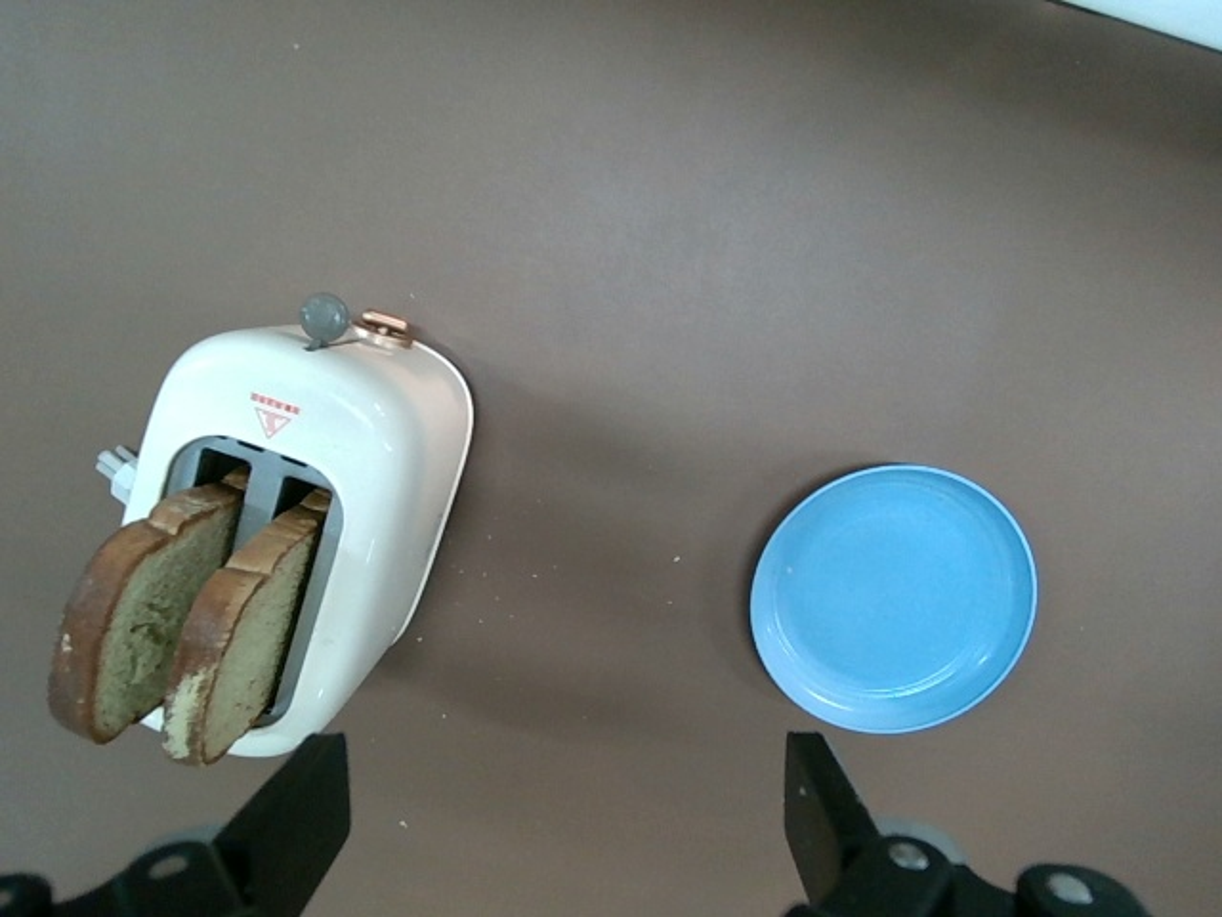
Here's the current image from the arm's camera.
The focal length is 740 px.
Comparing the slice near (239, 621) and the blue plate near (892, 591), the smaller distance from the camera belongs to the slice.
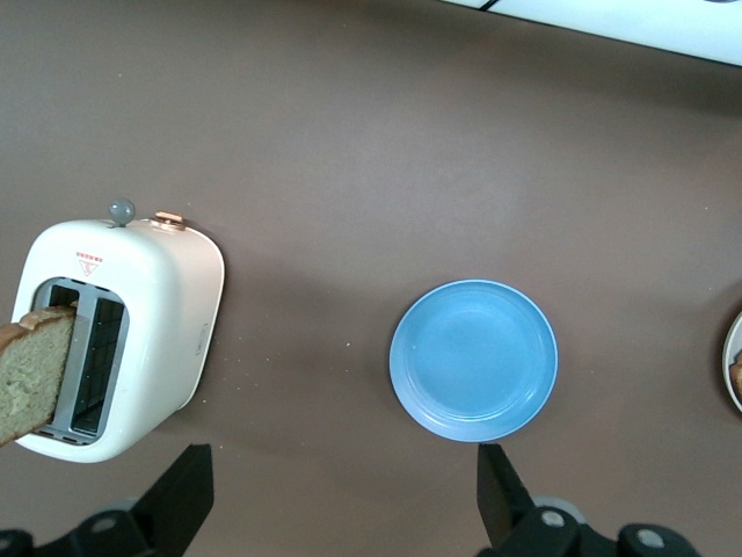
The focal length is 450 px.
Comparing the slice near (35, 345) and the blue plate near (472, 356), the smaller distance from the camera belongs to the slice.
